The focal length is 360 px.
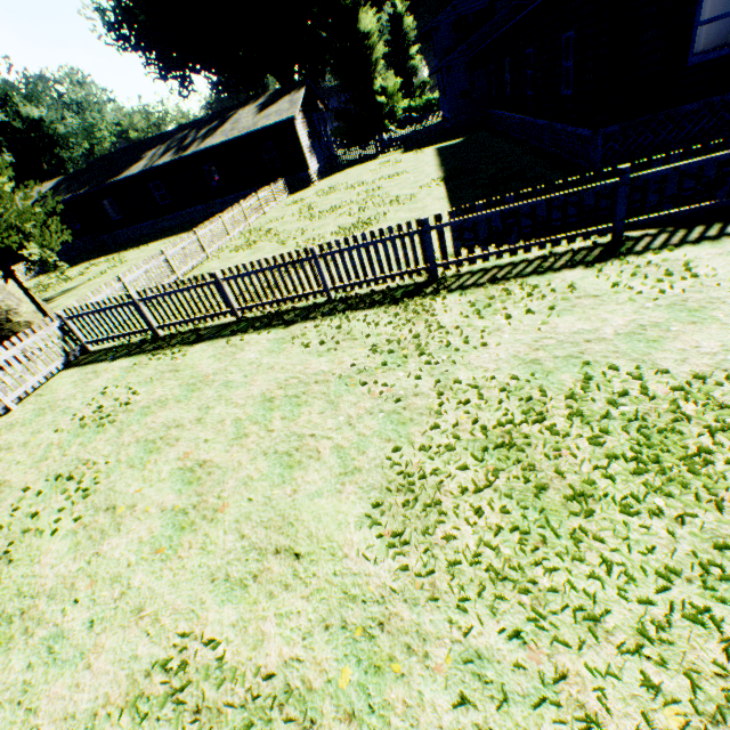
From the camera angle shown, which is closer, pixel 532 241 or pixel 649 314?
pixel 649 314

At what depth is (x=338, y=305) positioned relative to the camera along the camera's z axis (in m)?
8.29

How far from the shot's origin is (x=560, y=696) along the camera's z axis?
2.32 metres

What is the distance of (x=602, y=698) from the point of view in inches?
89.0

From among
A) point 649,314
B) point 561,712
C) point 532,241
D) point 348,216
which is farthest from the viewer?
point 348,216

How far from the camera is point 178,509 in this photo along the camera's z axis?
14.9ft

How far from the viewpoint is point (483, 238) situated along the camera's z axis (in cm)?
748

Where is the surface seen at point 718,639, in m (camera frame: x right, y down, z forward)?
(2.25, 1.75, 2.33)

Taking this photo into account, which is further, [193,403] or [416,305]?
[416,305]

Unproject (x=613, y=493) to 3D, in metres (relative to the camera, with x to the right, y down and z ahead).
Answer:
(2.21, 1.14, 3.24)

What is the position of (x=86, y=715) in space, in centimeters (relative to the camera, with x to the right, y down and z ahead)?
(-227, 286, 298)

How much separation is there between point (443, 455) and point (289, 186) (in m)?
27.8

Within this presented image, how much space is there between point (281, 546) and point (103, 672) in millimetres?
1758

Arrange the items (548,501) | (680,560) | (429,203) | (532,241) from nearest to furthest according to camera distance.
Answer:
(680,560) → (548,501) → (532,241) → (429,203)

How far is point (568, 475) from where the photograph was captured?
3.50 m

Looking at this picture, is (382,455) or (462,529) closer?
(462,529)

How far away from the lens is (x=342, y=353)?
21.4 ft

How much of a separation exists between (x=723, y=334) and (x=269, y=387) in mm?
6280

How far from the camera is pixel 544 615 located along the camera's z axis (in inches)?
105

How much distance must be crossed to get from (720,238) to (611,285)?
2.22 meters

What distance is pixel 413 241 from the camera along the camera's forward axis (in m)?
7.68

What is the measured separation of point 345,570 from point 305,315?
5.96 m

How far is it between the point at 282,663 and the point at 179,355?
282 inches
